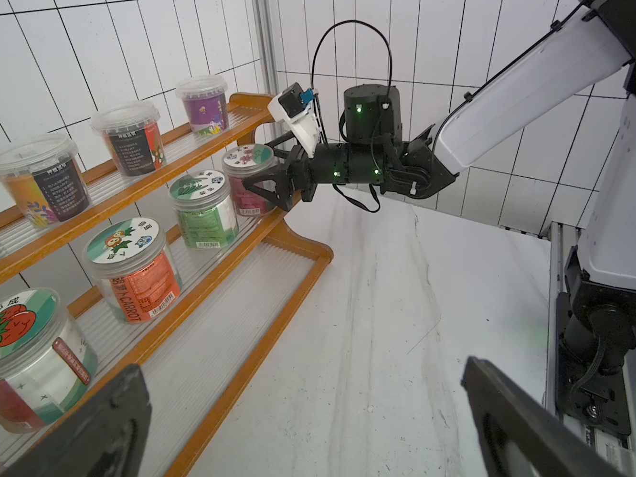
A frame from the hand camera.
Prompt: left or right of the jaws: the jar at [198, 194]
Response: left

Prompt: Compared with the jaws, is the container at [20, 359] on the left or the right?
Response: left

Prompt: How far away does the container at [20, 359] sit from the point where this was shot? In meters, please.
Response: 0.257 m

